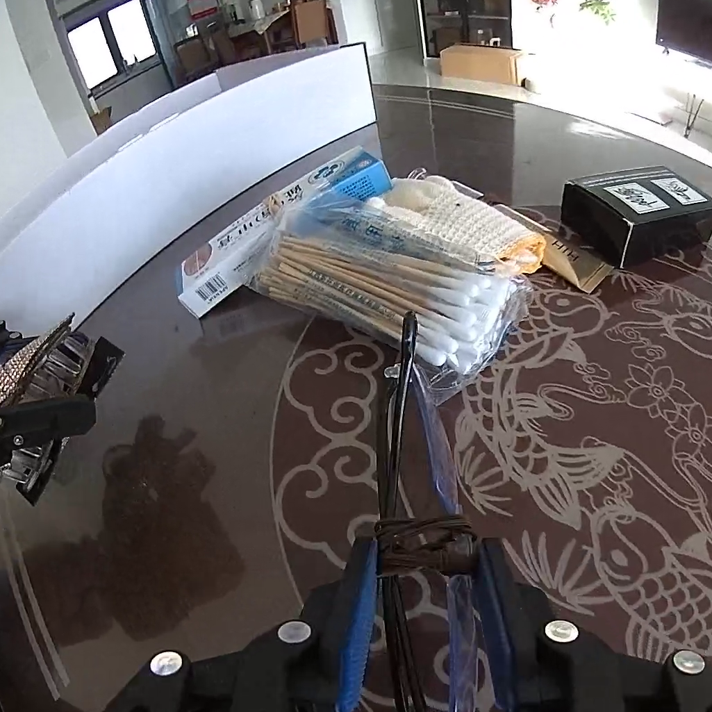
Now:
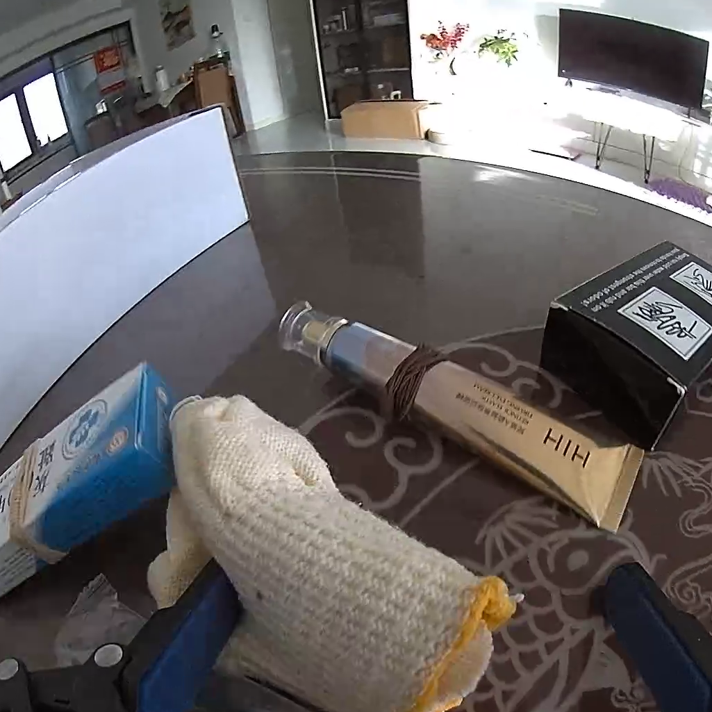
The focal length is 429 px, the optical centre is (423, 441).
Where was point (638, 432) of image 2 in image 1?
[614, 259]
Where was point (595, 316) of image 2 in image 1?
[587, 187]
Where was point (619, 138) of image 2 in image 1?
[710, 112]
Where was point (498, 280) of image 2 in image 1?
[546, 180]
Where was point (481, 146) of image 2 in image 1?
[575, 99]
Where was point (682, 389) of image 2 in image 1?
[632, 226]
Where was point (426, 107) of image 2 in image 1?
[524, 56]
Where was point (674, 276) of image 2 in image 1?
[654, 181]
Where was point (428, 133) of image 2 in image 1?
[525, 81]
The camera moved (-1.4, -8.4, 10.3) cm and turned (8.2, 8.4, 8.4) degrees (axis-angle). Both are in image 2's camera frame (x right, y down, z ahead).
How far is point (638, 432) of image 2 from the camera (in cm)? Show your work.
Match in image 1: (614, 259)
Lens distortion: too large to triangulate
Depth by eye ≈ 14.0 cm
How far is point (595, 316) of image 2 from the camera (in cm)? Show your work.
Match in image 1: (587, 187)
Lens distortion: too large to triangulate
Depth by eye ≈ 13.3 cm
